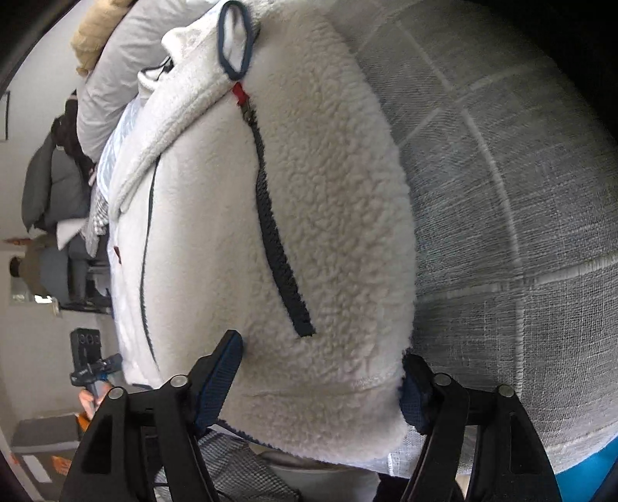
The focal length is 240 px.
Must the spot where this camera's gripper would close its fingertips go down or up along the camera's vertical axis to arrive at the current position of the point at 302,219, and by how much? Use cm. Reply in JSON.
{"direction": "up", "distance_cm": 5.7}

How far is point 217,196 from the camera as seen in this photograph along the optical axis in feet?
0.52

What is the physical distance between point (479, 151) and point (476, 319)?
0.07m

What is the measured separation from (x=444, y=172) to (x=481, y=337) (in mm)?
75

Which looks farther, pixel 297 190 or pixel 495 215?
pixel 297 190

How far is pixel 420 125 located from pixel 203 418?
0.479 ft

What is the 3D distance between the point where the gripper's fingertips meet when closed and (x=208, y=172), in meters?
0.15

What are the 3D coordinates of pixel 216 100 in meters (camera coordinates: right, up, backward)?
(-0.089, 0.160, -0.172)

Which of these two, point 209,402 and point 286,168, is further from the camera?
point 286,168

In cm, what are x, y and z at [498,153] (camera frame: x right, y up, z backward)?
(7.5, 4.6, -6.4)

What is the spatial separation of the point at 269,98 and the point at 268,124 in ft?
0.07

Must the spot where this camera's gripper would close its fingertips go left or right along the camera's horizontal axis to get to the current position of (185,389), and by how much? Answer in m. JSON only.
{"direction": "left", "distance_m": 0.045}

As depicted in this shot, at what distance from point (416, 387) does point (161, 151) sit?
342 millimetres

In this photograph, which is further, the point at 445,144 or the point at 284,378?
the point at 284,378

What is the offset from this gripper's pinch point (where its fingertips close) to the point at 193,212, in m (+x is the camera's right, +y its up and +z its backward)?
(-0.099, 0.083, -0.049)

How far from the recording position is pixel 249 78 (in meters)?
0.14

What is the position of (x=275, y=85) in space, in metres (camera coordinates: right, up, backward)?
(-0.022, 0.113, -0.113)

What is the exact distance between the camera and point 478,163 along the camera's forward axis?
7.2 cm

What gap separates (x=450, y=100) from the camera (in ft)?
0.23

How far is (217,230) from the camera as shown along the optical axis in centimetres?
15.3

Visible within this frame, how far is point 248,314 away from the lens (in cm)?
12.0

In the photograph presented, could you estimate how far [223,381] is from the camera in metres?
0.09

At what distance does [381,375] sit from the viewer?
0.09m

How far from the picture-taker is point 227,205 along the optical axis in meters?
0.15

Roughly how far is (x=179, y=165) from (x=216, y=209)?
108 mm
